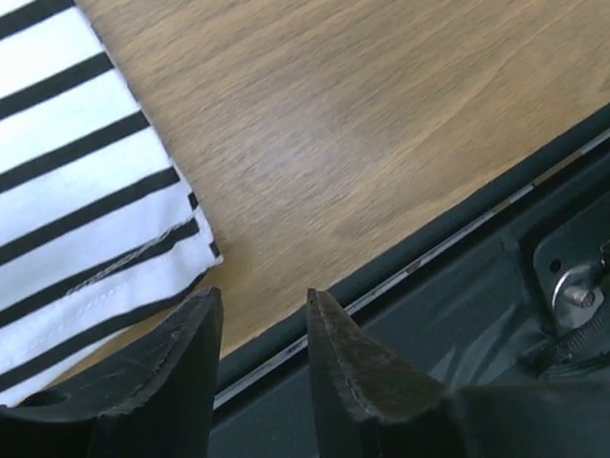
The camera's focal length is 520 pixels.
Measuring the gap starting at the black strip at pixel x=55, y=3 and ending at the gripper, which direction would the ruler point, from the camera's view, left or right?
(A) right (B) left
A
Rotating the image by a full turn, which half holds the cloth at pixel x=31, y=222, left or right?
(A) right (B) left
B
